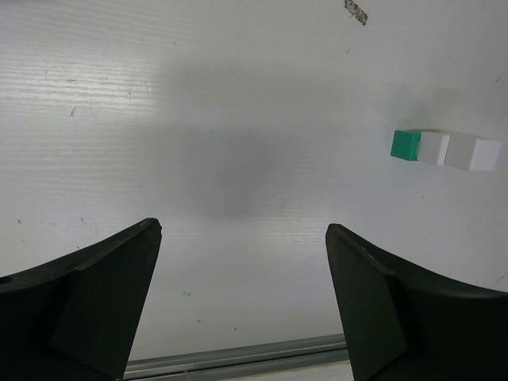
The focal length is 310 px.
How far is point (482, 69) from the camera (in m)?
0.356
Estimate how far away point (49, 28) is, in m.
0.242
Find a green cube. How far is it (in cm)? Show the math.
Position in the image: (406, 140)
Edges: (403, 159), (407, 131)
Size in pixels = √((407 − 403)² + (159 − 131)²) = 28 px
Actual size ≈ 3.0 cm
Distance = focal length × actual size ÷ size in pixels = 310 × 3.0 ÷ 28 = 33.2 cm
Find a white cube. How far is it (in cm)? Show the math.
Position in the image: (471, 152)
Edges: (469, 170), (476, 137)
Size in pixels = √((476 − 469)² + (170 − 137)²) = 34 px
Actual size ≈ 3.0 cm
Distance = focal length × actual size ÷ size in pixels = 310 × 3.0 ÷ 34 = 27.4 cm
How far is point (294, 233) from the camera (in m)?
0.354
